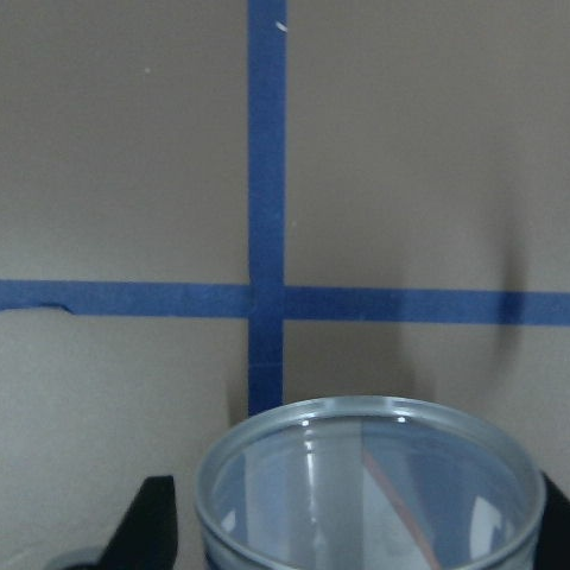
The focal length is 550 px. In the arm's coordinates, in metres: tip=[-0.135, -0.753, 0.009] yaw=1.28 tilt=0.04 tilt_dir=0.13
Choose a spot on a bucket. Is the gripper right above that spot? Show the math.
Bucket: at (348, 481)
Spot straight below the gripper: (339, 482)
Gap right in the image ≈ 0.002 m
Gap up in the image ≈ 0.000 m
Image right, in the arm's axes = (cos(yaw), sin(yaw)) = (cos(1.28), sin(1.28)) = (0.287, 0.958)
Image up, in the arm's axes = (-sin(yaw), cos(yaw)) = (-0.958, 0.287)
Move = gap right · image right + gap up · image up = 0.002 · (0.287, 0.958) + 0.000 · (-0.958, 0.287) = (0.001, 0.002) m
Goal = tip + move = (-0.135, -0.753) + (0.001, 0.002) = (-0.134, -0.751) m
Distance to move = √(0.001² + 0.002²) = 0.002 m
Lined up (within 0.02 m)? 0.002 < 0.02, so yes
